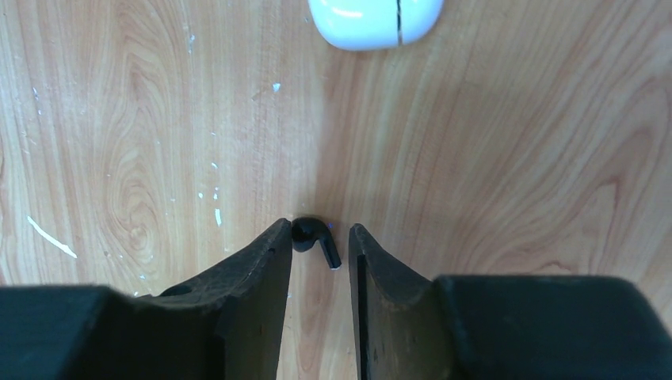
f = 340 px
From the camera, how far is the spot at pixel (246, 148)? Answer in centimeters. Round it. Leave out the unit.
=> 15
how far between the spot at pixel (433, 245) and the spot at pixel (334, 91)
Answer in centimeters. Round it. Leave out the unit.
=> 8
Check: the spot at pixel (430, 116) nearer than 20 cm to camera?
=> Yep
